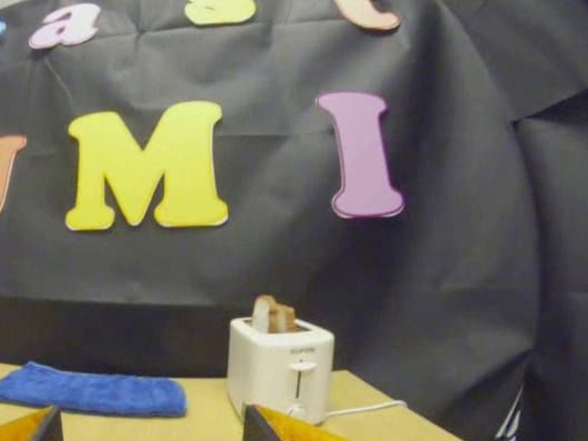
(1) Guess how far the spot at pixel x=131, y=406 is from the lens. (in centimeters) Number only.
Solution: 42.3
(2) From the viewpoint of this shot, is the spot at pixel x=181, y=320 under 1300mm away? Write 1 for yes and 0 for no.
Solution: 1
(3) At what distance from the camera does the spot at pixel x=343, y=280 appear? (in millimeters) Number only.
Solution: 695
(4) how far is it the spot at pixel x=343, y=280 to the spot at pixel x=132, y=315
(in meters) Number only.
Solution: 0.425
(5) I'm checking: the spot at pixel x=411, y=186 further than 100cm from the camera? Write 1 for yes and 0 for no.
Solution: 0
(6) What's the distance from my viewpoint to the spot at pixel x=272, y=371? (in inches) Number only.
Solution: 17.0
